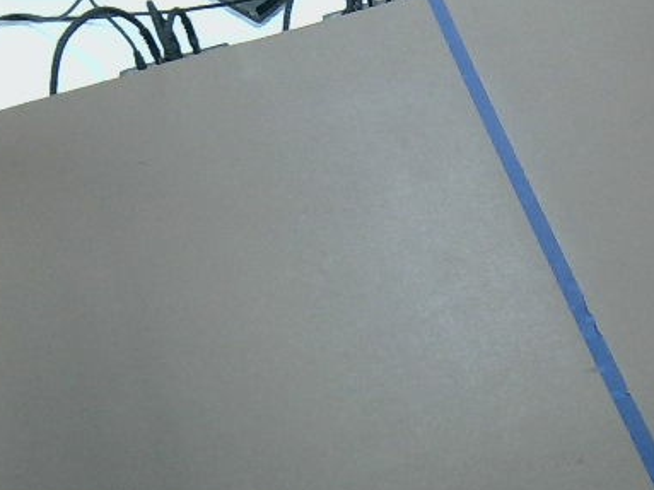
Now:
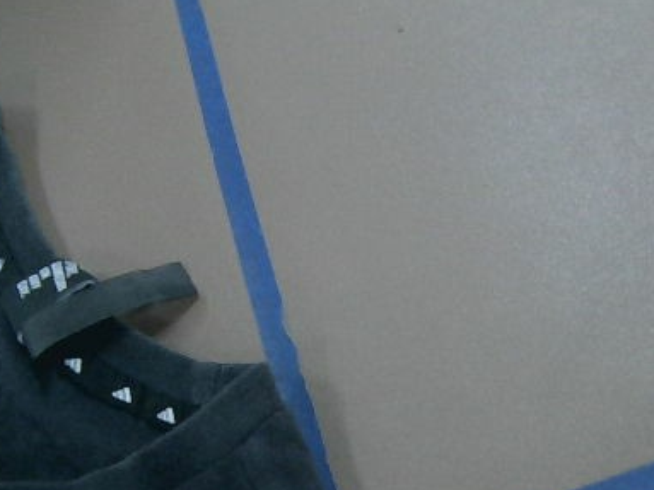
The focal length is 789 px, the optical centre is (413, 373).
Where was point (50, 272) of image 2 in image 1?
out of view
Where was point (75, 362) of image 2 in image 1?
out of view
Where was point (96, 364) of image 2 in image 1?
out of view
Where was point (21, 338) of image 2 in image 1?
out of view
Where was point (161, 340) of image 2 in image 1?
out of view
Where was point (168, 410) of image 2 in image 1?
out of view
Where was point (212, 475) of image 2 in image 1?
out of view
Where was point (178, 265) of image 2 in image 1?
out of view
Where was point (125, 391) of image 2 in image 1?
out of view
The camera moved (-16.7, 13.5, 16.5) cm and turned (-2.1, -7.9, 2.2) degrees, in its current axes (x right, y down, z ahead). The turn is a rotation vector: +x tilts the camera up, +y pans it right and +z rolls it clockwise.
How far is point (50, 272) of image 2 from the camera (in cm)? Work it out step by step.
In image 1: out of view, so can't triangulate
Estimated depth ≈ 26.0 cm
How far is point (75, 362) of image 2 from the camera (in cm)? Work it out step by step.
In image 1: out of view, so can't triangulate
Estimated depth ≈ 24.5 cm
